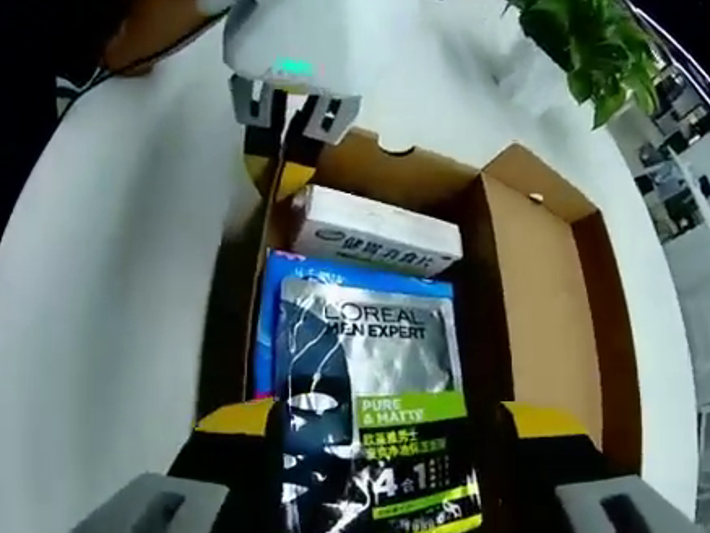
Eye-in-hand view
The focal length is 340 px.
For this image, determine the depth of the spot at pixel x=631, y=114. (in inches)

132.8

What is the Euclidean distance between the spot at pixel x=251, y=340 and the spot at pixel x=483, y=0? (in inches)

55.6

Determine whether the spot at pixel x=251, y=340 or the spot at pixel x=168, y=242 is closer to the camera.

spot at pixel x=251, y=340

